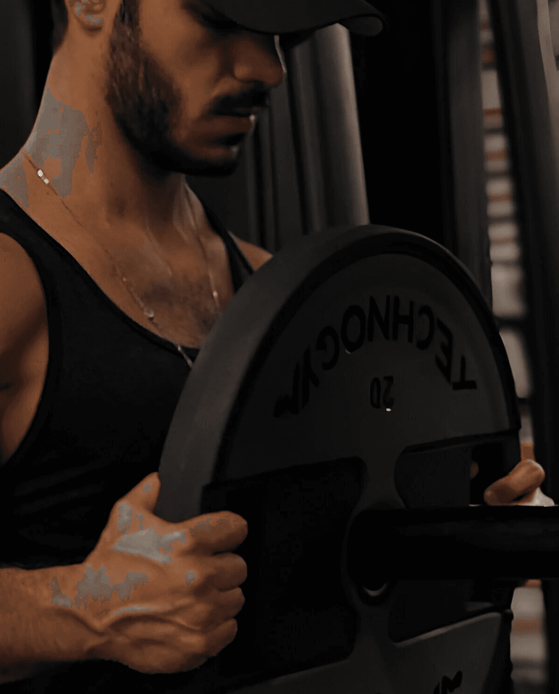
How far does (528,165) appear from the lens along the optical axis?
1953mm

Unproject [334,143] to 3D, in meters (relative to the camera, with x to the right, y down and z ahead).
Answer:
(0.07, -0.26, 1.96)

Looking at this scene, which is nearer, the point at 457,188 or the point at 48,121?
the point at 48,121

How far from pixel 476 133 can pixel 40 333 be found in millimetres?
932

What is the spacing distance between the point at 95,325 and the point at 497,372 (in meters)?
0.42

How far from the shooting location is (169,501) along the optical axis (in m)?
1.06

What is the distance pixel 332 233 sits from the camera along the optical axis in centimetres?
121

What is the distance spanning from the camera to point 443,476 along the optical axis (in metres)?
1.38

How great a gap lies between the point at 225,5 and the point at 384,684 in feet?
1.87

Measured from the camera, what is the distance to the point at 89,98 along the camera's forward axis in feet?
4.34

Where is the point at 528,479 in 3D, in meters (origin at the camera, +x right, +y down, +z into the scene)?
(0.24, 0.13, 1.48)

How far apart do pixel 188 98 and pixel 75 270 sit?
174mm

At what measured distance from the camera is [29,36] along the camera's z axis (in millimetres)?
2179

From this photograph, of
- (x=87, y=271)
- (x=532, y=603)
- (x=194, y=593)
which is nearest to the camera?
(x=194, y=593)

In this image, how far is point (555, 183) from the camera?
6.36ft

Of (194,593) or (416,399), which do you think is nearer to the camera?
(194,593)

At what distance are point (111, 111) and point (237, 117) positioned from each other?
116 millimetres

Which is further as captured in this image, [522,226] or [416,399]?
[522,226]

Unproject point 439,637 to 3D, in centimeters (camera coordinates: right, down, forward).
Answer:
(14, 26, 134)

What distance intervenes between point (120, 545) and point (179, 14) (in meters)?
0.45

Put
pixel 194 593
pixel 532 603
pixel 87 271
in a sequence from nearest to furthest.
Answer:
pixel 194 593 < pixel 87 271 < pixel 532 603

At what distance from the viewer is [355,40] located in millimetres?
2032

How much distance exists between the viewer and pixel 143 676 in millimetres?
1209
